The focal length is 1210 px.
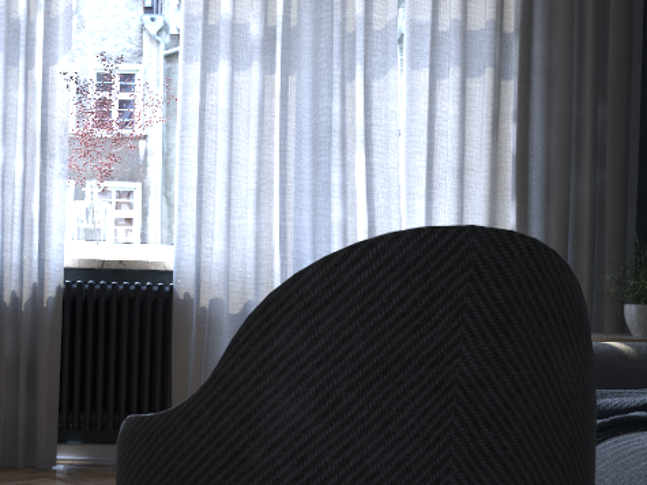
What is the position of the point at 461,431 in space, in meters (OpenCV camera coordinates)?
(0.15, 0.21, 1.33)

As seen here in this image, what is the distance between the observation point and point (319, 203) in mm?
4732

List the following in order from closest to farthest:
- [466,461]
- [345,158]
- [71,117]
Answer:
[466,461] → [345,158] → [71,117]

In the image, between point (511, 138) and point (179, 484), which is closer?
point (179, 484)

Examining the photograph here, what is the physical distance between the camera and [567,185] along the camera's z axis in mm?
4792

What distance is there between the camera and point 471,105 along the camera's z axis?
15.7ft

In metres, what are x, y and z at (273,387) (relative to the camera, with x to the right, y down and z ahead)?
(-0.06, 0.16, 1.33)

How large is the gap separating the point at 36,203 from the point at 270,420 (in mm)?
3599

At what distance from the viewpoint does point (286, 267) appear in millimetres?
4720

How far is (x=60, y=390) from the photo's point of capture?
191 inches

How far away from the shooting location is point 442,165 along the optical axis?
15.7 ft

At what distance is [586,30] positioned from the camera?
15.9ft

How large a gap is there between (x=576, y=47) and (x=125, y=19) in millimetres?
1882

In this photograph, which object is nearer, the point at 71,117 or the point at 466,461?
the point at 466,461

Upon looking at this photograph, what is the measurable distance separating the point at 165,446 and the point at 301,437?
19 centimetres

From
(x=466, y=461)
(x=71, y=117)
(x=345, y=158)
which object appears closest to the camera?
(x=466, y=461)

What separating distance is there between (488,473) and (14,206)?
12.0 ft

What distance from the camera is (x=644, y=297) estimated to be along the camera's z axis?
4.09 meters

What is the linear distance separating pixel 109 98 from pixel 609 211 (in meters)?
2.02

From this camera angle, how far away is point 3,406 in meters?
4.66

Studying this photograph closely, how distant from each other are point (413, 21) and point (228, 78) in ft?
2.52

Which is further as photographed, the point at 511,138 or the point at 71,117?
the point at 71,117

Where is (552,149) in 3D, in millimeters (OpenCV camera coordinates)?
(902, -367, 4833)
